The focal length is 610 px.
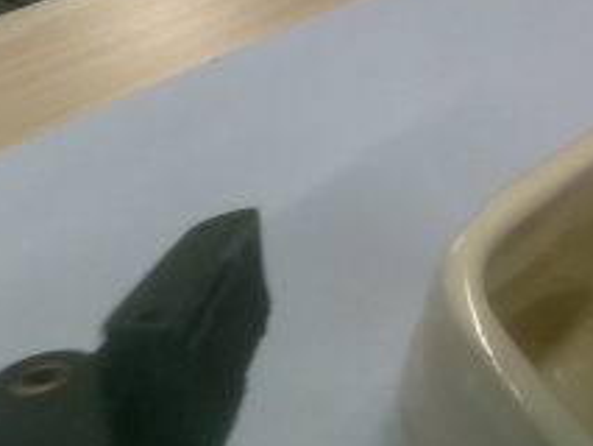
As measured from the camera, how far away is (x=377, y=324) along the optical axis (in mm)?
208

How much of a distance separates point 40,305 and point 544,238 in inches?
6.61

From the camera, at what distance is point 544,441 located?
0.277ft

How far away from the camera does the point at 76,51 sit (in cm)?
31.1

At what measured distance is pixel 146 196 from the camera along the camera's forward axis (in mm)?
238

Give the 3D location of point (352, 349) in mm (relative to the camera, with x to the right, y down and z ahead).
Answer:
(19, 43, 204)

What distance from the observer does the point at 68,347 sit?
208 mm

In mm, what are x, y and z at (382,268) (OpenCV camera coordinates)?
(32, 17, 219)

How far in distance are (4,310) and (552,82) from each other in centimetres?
23.8

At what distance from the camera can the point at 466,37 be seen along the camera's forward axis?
0.917 ft

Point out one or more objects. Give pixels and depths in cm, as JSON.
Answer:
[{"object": "cup", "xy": [577, 338], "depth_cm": 19.4}]

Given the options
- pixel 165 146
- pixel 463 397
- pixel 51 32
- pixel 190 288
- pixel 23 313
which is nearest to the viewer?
pixel 190 288

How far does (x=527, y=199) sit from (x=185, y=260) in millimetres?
61

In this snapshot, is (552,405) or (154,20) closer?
(552,405)

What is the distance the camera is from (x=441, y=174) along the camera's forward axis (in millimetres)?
239

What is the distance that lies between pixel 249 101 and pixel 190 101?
2.4cm

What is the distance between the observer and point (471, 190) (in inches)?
9.24

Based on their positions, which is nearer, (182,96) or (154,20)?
(182,96)
